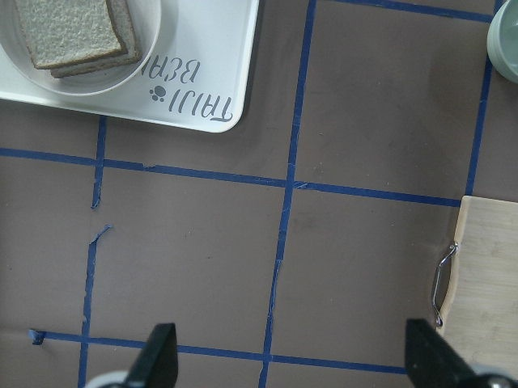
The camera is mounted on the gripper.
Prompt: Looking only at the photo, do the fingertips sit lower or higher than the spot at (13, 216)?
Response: The fingertips are lower in the photo.

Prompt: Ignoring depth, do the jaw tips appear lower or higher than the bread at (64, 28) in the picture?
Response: The jaw tips are lower in the picture.

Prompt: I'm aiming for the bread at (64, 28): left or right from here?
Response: Should be left.

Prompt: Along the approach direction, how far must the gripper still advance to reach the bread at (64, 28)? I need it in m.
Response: About 0.284 m, forward only.

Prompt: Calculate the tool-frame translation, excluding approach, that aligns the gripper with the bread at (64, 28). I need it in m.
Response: It's 0.232 m left and 0.213 m up.

